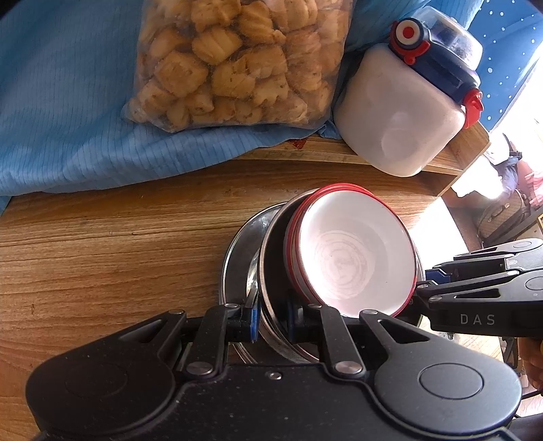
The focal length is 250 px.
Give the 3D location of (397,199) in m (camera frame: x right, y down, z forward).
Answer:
(0.167, -0.045, 0.311)

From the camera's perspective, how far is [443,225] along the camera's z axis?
318 mm

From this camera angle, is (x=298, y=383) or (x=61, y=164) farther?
(x=61, y=164)

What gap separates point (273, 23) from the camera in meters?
0.11

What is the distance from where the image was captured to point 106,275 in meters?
0.17

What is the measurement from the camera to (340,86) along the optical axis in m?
0.20

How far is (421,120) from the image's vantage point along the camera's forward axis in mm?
161

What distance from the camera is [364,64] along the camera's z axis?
167 mm

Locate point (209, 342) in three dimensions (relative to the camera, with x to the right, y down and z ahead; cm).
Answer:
(-2.0, 3.4, 7.2)

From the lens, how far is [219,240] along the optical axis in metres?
0.22

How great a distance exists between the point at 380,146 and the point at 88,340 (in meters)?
0.29

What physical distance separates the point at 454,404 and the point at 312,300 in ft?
0.29

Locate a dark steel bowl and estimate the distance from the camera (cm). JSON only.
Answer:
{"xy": [275, 271], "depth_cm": 13.9}

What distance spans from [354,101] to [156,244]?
0.21 metres

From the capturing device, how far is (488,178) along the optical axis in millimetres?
1138

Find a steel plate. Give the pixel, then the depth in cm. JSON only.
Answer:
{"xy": [237, 250], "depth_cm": 17.7}

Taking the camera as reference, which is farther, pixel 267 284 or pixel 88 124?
pixel 88 124

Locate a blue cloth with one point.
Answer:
[68,101]

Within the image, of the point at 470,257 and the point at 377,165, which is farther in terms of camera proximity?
the point at 377,165

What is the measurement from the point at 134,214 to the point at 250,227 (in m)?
0.11
